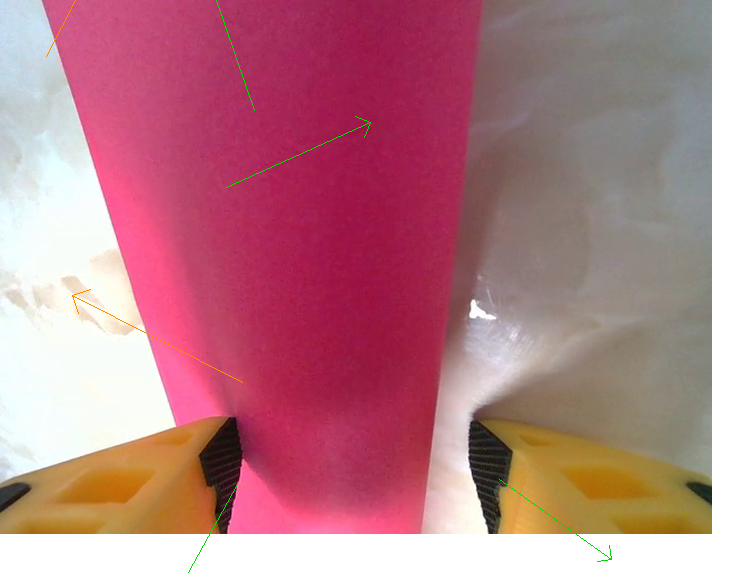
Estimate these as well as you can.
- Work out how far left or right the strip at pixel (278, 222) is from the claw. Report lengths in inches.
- 0.6 inches left
